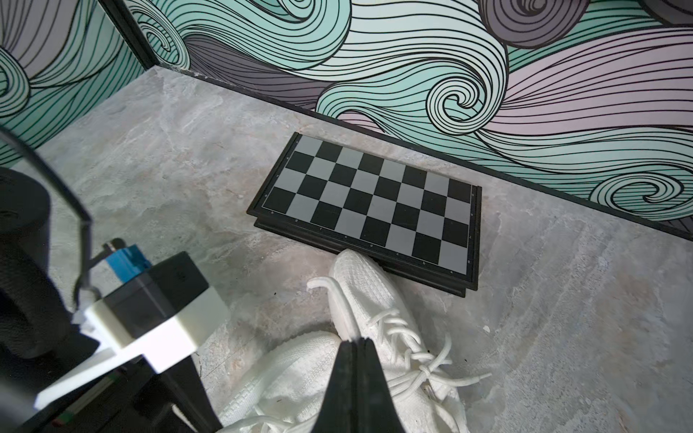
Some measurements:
camera to the spot at pixel <295, 388> longer than camera to the spot at pixel <508, 302>? Return a boolean.

False

Depth of the spot at pixel <592, 244> from the viewer? Reply in plain English.

The depth is 38.2 cm.

Estimate the real-world distance between the spot at pixel <508, 302> and the spot at pixel <295, 388>. Reply in plain English.

Around 29.0 cm.

For this image, determine the depth of the spot at pixel <310, 193>. Reply in plain English.

Depth: 35.8 cm.

Estimate how far from the lens the spot at pixel <582, 348> is. Reply in plain English.

It's about 31.4 cm away.

